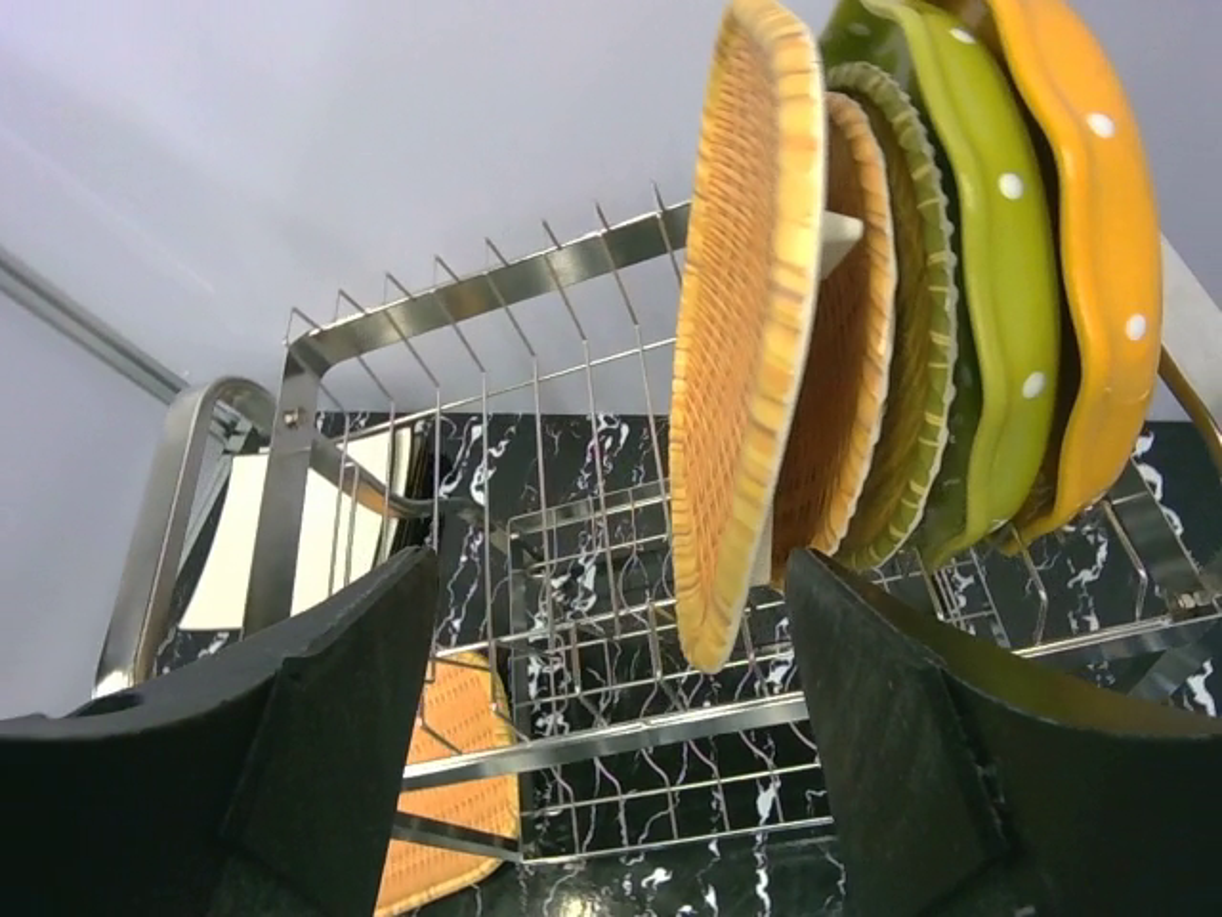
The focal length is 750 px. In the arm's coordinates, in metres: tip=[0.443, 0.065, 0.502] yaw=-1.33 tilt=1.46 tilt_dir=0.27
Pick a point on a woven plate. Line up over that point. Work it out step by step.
Woven plate: pixel (774, 81)
Where the gripper would land: (733, 721)
Offset right in the image ≈ 0.050 m
Offset up in the image ≈ 0.096 m
Image right, in the arm's axes = (cos(yaw), sin(yaw)) = (cos(-1.33), sin(-1.33)) = (0.238, -0.971)
Image up, in the arm's axes = (-sin(yaw), cos(yaw)) = (0.971, 0.238)
Move = offset right × image right + offset up × image up = 0.050 × (0.238, -0.971) + 0.096 × (0.971, 0.238) = (0.105, -0.026) m
Goal = tip + move = (0.443, 0.065) + (0.105, -0.026) = (0.548, 0.039) m
Length of the move = √(0.105² + (-0.026)²) = 0.108 m
Lined up already (within 0.02 m)? 0.108 ≥ 0.02, so no
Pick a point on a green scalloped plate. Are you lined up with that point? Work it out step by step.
Green scalloped plate: pixel (919, 42)
Where the gripper would land: (733, 721)
Offset right in the image ≈ 0.087 m
Offset up in the image ≈ 0.125 m
Image right, in the arm's axes = (cos(yaw), sin(yaw)) = (cos(-1.33), sin(-1.33)) = (0.238, -0.971)
Image up, in the arm's axes = (-sin(yaw), cos(yaw)) = (0.971, 0.238)
Move = offset right × image right + offset up × image up = 0.087 × (0.238, -0.971) + 0.125 × (0.971, 0.238) = (0.142, -0.055) m
Goal = tip + move = (0.443, 0.065) + (0.142, -0.055) = (0.585, 0.010) m
Length of the move = √(0.142² + (-0.055)²) = 0.152 m
Lined up (within 0.02 m)? 0.152 ≥ 0.02, so no
